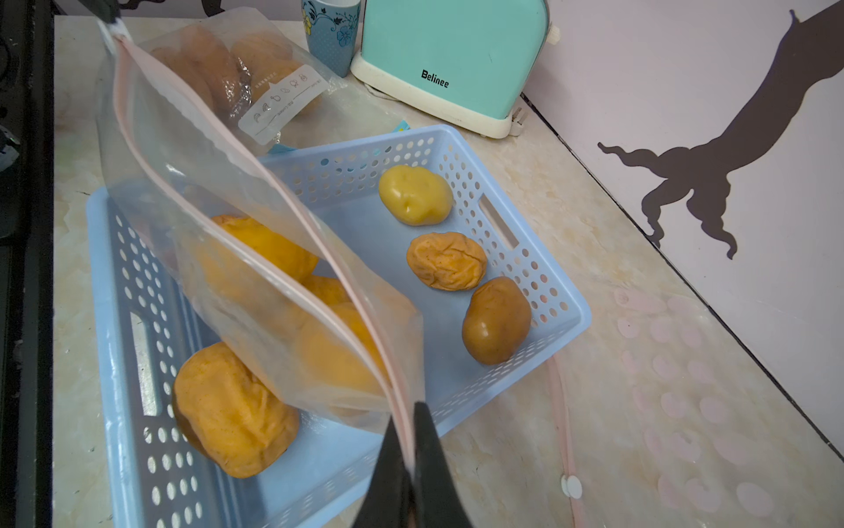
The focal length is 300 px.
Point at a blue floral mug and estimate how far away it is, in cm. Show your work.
Pixel: (323, 30)
Endpoints: (307, 38), (355, 38)
Apparent size = 355 - 307 = 48 px
Actual size ≈ 6.9 cm
Distance from the camera = focal length · actual size / apparent size = 300 · 6.9 / 48 = 43.1 cm
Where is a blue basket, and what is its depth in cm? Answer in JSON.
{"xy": [171, 488], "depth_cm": 16.9}
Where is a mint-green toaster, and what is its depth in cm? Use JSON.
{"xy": [446, 56], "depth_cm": 41.6}
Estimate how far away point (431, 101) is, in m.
0.463
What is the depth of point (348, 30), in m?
0.420
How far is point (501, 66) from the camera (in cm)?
40.8
